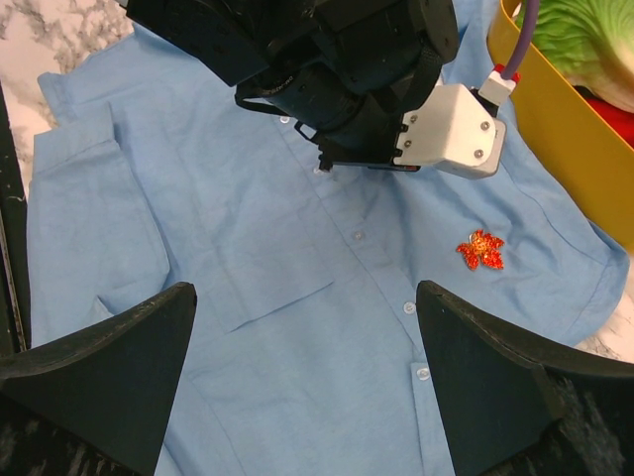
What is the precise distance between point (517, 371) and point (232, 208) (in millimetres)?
368

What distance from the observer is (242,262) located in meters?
0.387

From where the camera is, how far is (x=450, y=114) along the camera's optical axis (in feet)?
0.875

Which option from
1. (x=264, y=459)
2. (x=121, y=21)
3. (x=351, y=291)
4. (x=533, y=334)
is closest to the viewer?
(x=533, y=334)

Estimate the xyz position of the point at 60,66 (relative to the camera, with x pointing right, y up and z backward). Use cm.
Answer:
(-34.0, 22.7, -50.4)

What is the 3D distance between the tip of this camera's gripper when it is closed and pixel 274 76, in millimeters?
151

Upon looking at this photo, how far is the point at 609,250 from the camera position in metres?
0.381

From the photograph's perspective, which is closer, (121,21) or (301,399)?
(301,399)

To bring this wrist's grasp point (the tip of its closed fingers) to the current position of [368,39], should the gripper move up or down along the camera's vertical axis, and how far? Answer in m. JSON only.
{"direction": "up", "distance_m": 0.128}

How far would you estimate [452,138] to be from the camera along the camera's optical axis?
26.5cm

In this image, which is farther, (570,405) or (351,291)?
(351,291)

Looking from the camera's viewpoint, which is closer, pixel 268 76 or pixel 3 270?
pixel 268 76

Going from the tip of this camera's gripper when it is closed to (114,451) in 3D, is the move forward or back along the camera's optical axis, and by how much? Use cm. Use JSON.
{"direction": "back", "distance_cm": 5.8}

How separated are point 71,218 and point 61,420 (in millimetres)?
401

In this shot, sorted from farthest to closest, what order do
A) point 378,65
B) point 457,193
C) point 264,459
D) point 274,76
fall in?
point 457,193 → point 264,459 → point 274,76 → point 378,65

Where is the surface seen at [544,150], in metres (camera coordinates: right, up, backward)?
(0.232, 0.093, -0.398)

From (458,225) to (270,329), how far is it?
21.9 centimetres

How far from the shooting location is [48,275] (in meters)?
0.386

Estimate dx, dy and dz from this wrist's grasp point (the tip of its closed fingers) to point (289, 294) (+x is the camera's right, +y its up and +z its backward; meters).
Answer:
(-0.023, -0.032, -0.226)

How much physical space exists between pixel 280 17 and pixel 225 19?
0.101 ft

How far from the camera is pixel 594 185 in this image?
0.362 m

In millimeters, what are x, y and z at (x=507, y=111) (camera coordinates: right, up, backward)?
(198, 135, -407)

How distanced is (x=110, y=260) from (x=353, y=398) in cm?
27.1

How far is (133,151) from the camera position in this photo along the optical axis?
43.9 centimetres

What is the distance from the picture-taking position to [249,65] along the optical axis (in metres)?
0.220

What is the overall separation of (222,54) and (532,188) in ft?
1.071

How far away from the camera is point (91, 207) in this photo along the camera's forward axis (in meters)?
0.410
